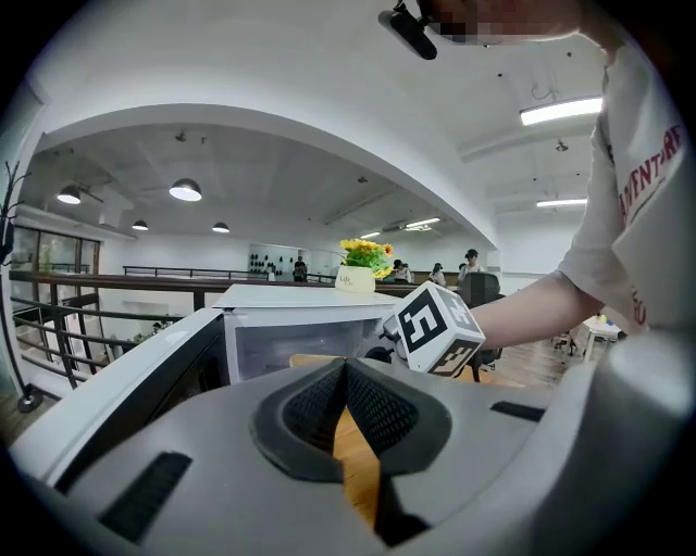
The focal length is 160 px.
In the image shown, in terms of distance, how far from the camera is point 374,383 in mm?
75

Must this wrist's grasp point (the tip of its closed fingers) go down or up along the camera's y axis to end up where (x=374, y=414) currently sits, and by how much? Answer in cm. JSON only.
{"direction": "down", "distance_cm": 1.9}

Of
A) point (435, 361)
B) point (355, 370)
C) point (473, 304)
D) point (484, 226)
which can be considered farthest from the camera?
point (484, 226)

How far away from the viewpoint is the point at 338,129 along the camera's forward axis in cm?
104.1

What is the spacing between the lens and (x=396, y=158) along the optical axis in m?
1.377

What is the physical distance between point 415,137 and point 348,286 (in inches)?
87.76

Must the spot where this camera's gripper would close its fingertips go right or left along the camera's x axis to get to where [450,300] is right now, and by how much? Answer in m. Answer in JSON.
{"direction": "right", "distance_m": 0.095}

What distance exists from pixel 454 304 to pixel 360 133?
5.372 ft

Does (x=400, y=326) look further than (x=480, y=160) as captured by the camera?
No

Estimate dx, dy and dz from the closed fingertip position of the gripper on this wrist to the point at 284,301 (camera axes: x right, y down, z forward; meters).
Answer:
(-0.115, -0.013, 0.161)

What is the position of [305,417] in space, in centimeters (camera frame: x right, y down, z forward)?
(-2.0, 6.7, 6.3)

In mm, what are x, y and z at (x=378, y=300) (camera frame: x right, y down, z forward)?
(76, 52, 378)

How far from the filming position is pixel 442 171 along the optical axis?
1851mm

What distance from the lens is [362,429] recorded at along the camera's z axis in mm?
78

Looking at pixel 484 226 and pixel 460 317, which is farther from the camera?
pixel 484 226

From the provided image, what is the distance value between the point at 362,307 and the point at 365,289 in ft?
0.493

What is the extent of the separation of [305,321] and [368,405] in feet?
0.664

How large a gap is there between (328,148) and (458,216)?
7.274 ft

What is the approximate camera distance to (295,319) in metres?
0.254

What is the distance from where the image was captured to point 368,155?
1.237 m

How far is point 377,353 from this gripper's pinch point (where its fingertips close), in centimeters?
12.3

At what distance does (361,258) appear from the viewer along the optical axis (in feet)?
1.524

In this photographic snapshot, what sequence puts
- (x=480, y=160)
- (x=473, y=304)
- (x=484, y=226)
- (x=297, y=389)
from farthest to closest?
(x=484, y=226) → (x=480, y=160) → (x=473, y=304) → (x=297, y=389)

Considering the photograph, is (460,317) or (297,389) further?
(460,317)

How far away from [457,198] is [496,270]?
296.6cm

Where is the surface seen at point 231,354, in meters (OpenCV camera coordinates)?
(-0.167, 0.111, 0.196)

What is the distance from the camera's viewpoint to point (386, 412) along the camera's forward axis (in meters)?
0.064
